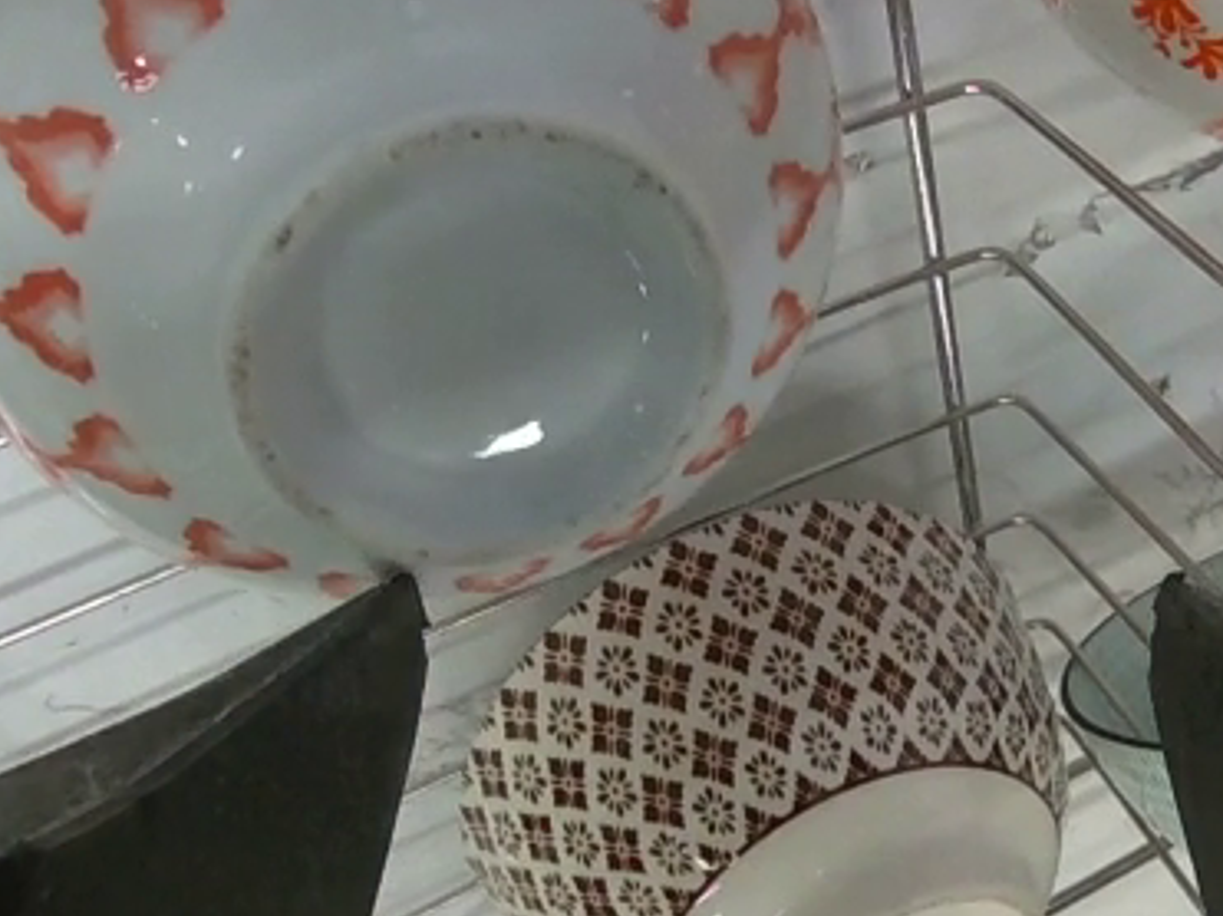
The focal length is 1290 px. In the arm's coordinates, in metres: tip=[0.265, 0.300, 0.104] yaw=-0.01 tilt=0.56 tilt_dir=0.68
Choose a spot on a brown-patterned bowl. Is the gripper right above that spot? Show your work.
Brown-patterned bowl: at (763, 789)
Where the gripper would land: (552, 322)
Offset right in the image ~ 0.006 m
Offset up in the image ~ -0.048 m
Image right, in the arm's axes = (cos(yaw), sin(yaw)) = (cos(-0.01), sin(-0.01)) = (1.000, -0.010)
Image up, in the arm's axes = (-sin(yaw), cos(yaw)) = (0.010, 1.000)
Move = offset right * image right + offset up * image up = 0.006 * (1.000, -0.010) + (-0.048) * (0.010, 1.000) = (0.006, -0.048) m
New position = tip + move = (0.265, 0.300) + (0.006, -0.048) = (0.271, 0.252) m
Length of the move = sqrt(0.006**2 + (-0.048)**2) = 0.048 m
Lined up (within 0.02 m)? 0.048 >= 0.02, so no
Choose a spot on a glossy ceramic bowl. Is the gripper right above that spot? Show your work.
Glossy ceramic bowl: at (347, 90)
Where the gripper would land: (552, 322)
Offset right in the image ~ -0.036 m
Offset up in the image ~ 0.064 m
Image right, in the arm's axes = (cos(yaw), sin(yaw)) = (cos(-0.01), sin(-0.01)) = (1.000, -0.010)
Image up, in the arm's axes = (-sin(yaw), cos(yaw)) = (0.010, 1.000)
Move = offset right * image right + offset up * image up = -0.036 * (1.000, -0.010) + 0.064 * (0.010, 1.000) = (-0.035, 0.064) m
New position = tip + move = (0.265, 0.300) + (-0.035, 0.064) = (0.230, 0.364) m
Length of the move = sqrt((-0.035)**2 + 0.064**2) = 0.073 m
Lined up (within 0.02 m)? 0.073 >= 0.02, so no
